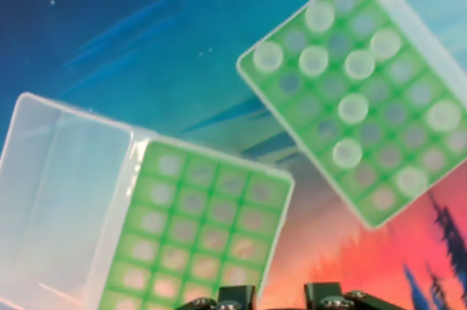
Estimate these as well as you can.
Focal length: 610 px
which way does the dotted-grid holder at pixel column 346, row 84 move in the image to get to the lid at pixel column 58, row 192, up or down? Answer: Down.
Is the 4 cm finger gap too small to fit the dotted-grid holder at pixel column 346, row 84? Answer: Yep.
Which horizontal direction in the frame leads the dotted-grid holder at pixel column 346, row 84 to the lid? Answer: Left.
